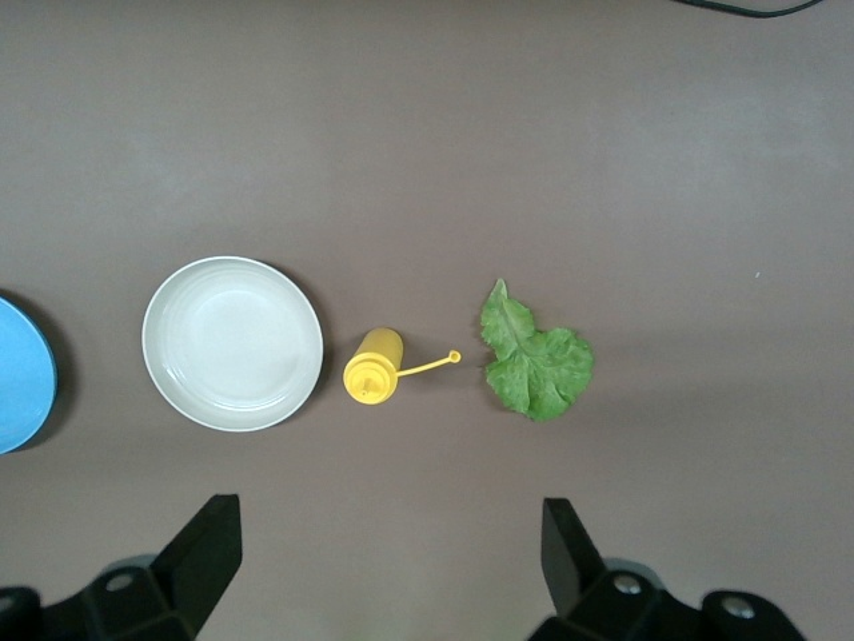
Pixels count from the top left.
To avoid the leaf at (541, 370), the gripper should sidestep left.
The gripper lines up with the yellow squeeze bottle at (371, 373) by moving to the left.
